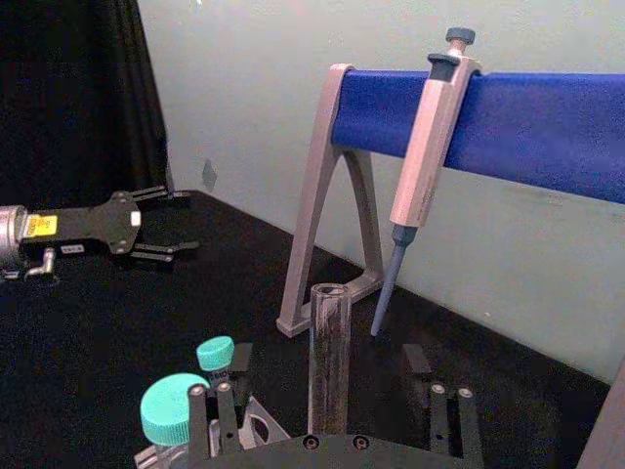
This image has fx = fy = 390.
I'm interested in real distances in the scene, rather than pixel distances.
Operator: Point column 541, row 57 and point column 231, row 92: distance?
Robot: about 50.4 centimetres
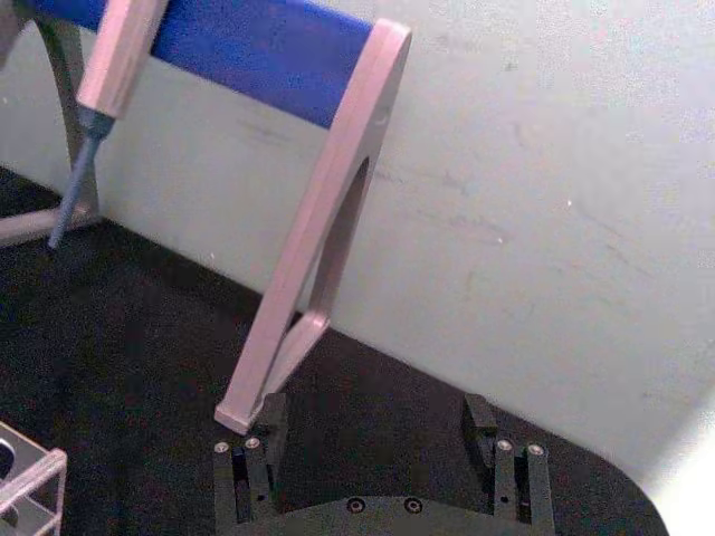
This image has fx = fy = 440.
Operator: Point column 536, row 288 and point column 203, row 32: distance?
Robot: about 32.9 centimetres
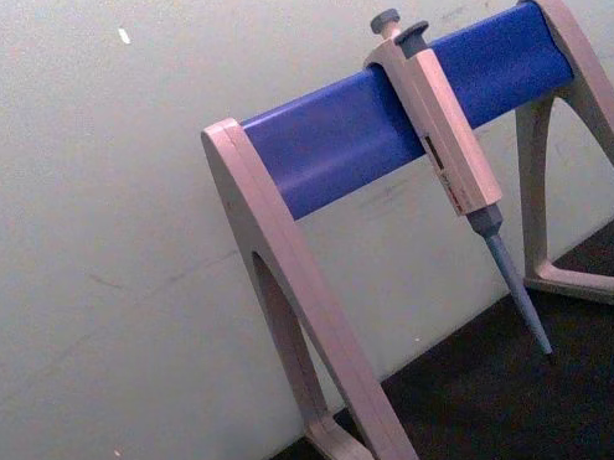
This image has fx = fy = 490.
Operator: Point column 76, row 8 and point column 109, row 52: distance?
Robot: about 3.8 centimetres
